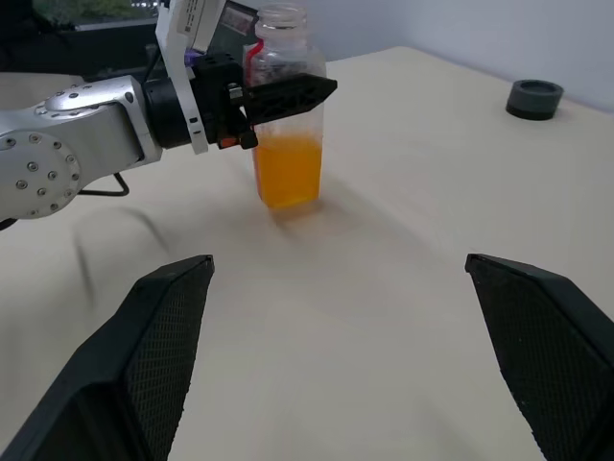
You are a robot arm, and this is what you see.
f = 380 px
Question: If you cut out the bottle at (289, 151) and the cap at (533, 100) and pasted them in a row keeping their left-to-right order, which would be leftmost, the bottle at (289, 151) or the cap at (533, 100)?
a: the cap
b: the bottle
Answer: b

Question: To pan the camera from the cap at (533, 100) toward the bottle at (289, 151), which way should it not turn, right or left?
a: left
b: right
Answer: b

